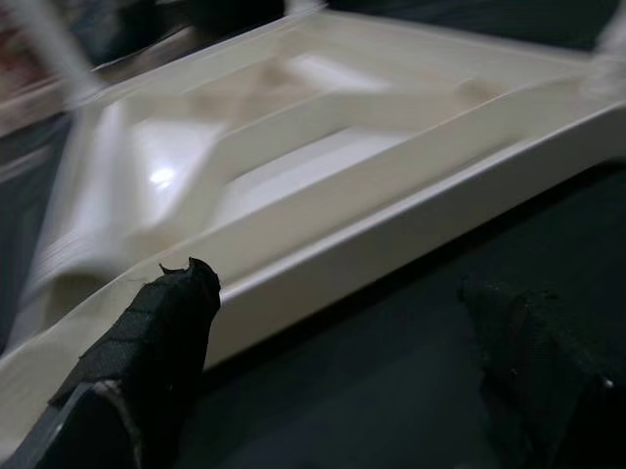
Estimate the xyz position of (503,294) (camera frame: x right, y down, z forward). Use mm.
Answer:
(41, 13, 87)

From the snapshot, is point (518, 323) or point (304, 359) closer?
point (518, 323)

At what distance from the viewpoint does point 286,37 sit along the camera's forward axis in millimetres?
459

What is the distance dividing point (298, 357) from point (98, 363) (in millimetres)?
104

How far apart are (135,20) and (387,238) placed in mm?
981

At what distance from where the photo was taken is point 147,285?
8.6 centimetres

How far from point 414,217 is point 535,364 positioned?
85 millimetres

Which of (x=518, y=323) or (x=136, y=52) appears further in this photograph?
(x=136, y=52)

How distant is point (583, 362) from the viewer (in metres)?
0.065

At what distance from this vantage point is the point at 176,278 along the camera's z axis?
8.8 centimetres

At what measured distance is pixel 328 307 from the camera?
0.174 meters

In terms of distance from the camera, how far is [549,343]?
7.2 cm

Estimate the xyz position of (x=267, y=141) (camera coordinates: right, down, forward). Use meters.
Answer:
(-0.035, -0.065, 0.281)

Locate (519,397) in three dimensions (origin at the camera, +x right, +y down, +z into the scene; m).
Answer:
(0.040, 0.033, 0.080)

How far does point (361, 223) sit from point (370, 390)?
60 mm

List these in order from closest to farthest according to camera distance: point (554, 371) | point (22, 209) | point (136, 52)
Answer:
point (554, 371) → point (22, 209) → point (136, 52)

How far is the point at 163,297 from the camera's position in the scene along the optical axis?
78 millimetres

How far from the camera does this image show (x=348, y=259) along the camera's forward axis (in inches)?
5.96

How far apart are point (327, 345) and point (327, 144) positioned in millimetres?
161

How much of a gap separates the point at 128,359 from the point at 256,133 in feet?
0.760

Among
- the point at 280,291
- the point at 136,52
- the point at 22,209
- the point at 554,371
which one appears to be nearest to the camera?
the point at 554,371

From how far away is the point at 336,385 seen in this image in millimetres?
146

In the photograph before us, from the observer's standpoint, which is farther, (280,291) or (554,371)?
(280,291)
